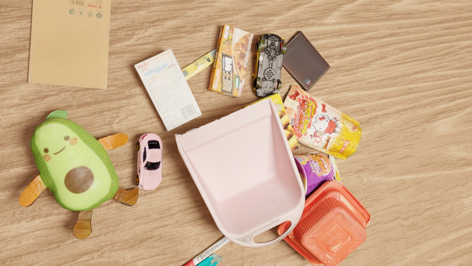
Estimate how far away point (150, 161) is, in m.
0.701
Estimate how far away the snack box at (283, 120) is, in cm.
79.6
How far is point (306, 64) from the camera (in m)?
0.836
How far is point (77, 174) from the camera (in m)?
0.617
